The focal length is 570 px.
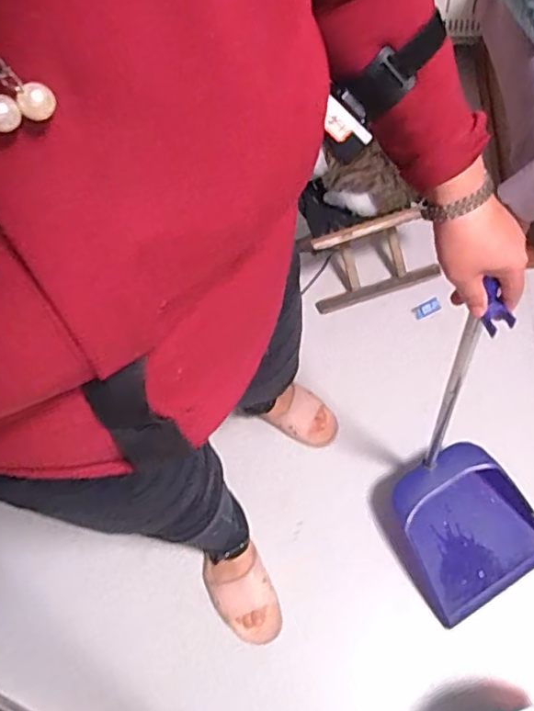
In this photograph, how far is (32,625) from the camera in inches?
45.67

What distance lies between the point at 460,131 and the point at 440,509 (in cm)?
89.5

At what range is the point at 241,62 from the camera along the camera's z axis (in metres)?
0.21

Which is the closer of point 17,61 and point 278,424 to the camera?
point 17,61

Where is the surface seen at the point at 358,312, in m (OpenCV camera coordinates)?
(0.236, -0.110, 1.413)

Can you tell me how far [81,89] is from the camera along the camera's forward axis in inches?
6.77

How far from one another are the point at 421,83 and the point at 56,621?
1174 millimetres

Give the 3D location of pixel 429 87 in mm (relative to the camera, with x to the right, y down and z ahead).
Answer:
(123, -202, 404)

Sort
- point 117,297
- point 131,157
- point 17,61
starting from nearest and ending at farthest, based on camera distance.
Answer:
point 17,61 < point 131,157 < point 117,297

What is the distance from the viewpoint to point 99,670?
1149 mm

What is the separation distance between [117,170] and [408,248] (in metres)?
1.31

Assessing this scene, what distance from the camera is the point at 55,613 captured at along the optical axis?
1.19 m

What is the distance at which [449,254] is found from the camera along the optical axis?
462 mm

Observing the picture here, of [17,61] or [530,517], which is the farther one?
[530,517]

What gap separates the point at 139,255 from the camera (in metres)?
0.22

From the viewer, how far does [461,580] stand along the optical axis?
1.08 metres

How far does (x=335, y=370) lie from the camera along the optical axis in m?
1.36

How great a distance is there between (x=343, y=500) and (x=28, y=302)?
1115 mm

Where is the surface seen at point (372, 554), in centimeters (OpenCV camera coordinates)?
(22.6, 41.5, 120.7)

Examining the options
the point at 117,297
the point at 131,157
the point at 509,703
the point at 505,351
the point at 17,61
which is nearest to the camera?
the point at 17,61

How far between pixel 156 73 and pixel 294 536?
1166 millimetres

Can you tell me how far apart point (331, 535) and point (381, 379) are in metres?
0.37

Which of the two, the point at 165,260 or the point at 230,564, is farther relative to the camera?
the point at 230,564
